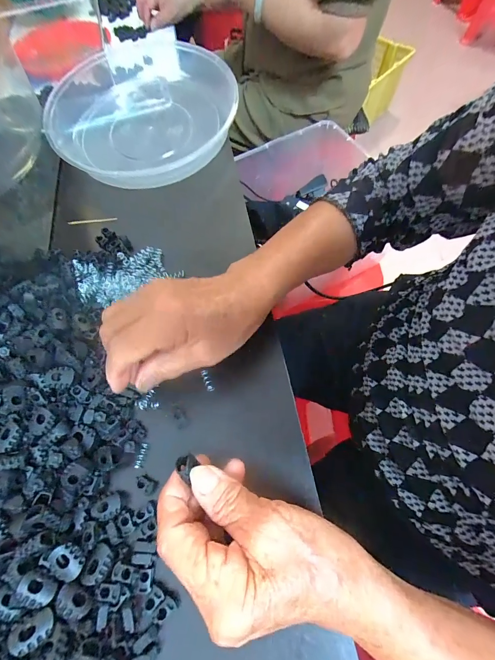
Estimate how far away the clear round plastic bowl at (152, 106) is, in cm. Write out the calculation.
Edge pixels: (43, 110), (237, 110)
Physical size ≈ 24.8 cm
Apparent size = 237 - 43 = 194 px
Focal length ≈ 300 px
Distance = focal length * physical size / apparent size = 300 * 24.8 / 194 = 38.4 cm
